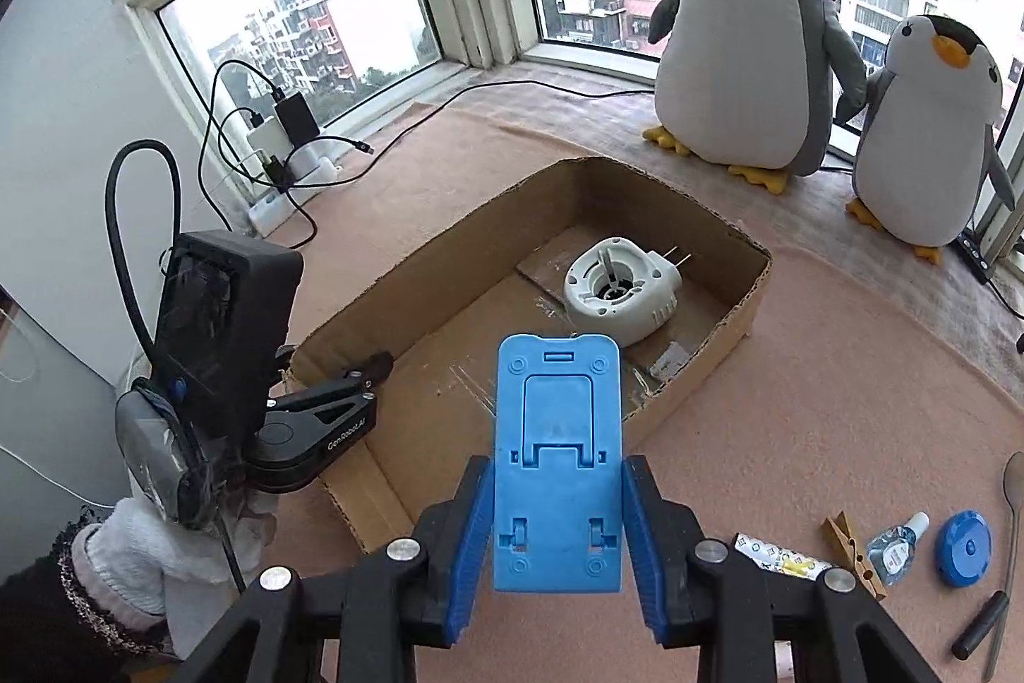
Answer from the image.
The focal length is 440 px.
Operator: Is the blue phone stand @ (557, 466) too wide for gripper fingers that max out at 20 millimeters?
A: Yes B: No
Robot: A
Operator: Does sliding the blue phone stand @ (557, 466) across to the cardboard box @ (460, 318) bring it closer to the camera or take it farther from the camera?
A: farther B: closer
Robot: A
Operator: Select up or down. In the frame, which way is the blue phone stand @ (557, 466) from the cardboard box @ (460, 318)?
A: up B: down
Robot: B
